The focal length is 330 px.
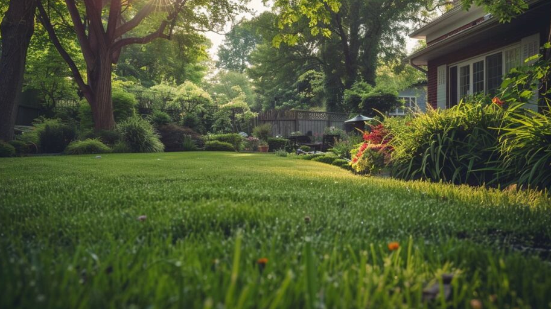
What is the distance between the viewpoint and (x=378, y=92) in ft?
72.8

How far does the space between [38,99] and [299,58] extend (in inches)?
822

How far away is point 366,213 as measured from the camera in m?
2.22

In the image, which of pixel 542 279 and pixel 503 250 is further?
pixel 503 250

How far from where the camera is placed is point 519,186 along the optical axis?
3707mm

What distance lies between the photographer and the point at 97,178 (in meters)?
4.08

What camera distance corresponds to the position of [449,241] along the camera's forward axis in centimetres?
155

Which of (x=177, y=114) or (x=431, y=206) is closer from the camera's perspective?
(x=431, y=206)

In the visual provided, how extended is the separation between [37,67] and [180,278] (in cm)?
2239

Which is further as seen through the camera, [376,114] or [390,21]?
[390,21]

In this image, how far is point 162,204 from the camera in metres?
2.38

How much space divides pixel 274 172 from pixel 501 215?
3508mm

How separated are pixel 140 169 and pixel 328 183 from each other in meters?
3.25

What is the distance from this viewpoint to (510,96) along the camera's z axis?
4924 millimetres

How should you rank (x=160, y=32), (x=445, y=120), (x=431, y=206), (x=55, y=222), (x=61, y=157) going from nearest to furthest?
(x=55, y=222), (x=431, y=206), (x=445, y=120), (x=61, y=157), (x=160, y=32)

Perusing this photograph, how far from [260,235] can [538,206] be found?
2.27 meters

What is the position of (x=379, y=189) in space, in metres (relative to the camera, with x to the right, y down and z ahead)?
(1.08, 0.36, 3.48)

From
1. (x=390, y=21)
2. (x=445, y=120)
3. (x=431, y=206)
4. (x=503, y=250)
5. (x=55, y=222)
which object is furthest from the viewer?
(x=390, y=21)

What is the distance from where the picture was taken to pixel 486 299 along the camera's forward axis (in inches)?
41.0

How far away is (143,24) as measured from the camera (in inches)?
780

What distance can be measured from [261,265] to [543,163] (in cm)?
376

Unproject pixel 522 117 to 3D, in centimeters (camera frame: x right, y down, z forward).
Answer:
(306, -46, 415)

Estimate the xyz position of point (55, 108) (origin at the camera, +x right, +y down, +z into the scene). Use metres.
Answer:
(-12.65, -2.66, 19.21)
